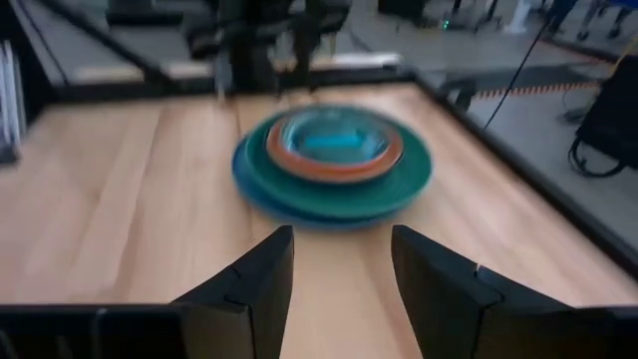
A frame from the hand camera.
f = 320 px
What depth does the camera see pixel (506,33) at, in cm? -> Approximately 384.0 centimetres
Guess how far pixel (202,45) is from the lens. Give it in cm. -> Approximately 35.1 centimetres
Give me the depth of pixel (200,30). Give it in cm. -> Approximately 33.5 centimetres
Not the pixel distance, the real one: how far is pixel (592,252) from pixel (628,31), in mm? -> Approximately 4811 millimetres
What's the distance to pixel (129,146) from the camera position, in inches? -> Approximately 18.9 inches
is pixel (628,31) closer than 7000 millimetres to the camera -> Yes
